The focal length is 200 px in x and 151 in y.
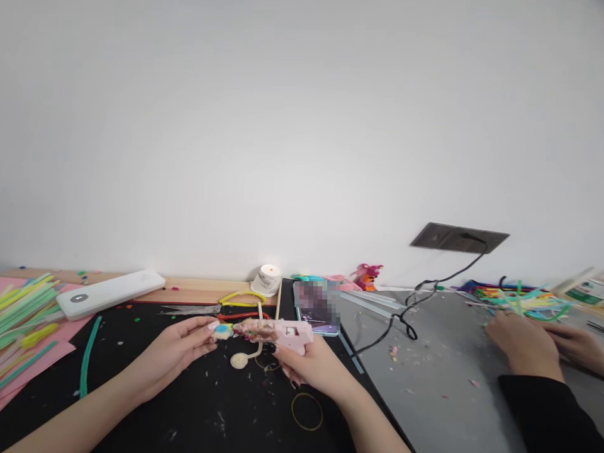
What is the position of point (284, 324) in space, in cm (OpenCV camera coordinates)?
(-2.6, 17.9, 26.9)

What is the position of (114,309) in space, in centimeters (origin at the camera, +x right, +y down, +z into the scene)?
(-33.4, 19.9, 30.7)

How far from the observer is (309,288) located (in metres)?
0.499

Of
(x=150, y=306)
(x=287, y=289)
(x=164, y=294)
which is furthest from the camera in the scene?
(x=287, y=289)

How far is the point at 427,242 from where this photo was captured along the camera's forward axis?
1.787 ft

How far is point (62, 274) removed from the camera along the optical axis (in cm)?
34.6

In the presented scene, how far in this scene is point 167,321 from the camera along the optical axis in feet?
1.044

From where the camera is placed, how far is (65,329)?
10.02 inches

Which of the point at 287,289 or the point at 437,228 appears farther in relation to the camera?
the point at 437,228

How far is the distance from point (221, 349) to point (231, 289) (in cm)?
15.7

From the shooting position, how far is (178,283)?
0.407 m

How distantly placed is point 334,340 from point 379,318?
147 millimetres

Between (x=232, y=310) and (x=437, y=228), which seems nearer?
(x=232, y=310)

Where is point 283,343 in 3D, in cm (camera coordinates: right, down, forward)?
(-2.8, 21.1, 26.4)

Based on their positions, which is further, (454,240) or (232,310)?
(454,240)

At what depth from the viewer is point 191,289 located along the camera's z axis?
0.405 metres

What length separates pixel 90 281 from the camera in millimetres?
348

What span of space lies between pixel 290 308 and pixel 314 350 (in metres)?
0.150

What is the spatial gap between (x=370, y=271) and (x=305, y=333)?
1.097ft

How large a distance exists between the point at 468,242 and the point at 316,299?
45.4 cm

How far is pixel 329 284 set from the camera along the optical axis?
1.701ft

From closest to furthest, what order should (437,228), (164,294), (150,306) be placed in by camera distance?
1. (150,306)
2. (164,294)
3. (437,228)

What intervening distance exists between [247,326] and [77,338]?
260 mm
